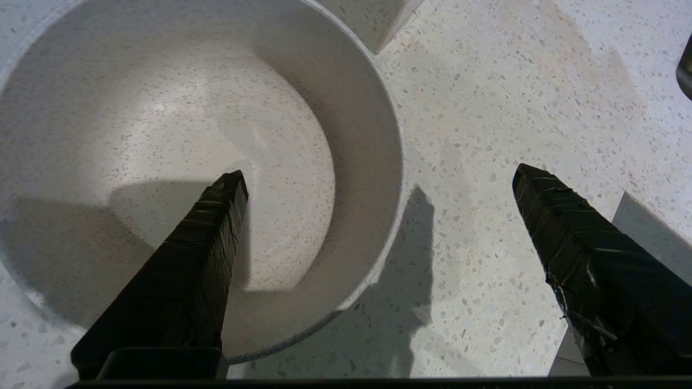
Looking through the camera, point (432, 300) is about 0.177 m away.
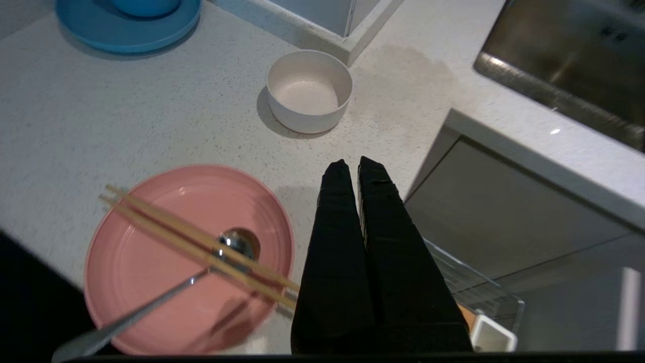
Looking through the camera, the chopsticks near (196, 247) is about 0.350 m away.
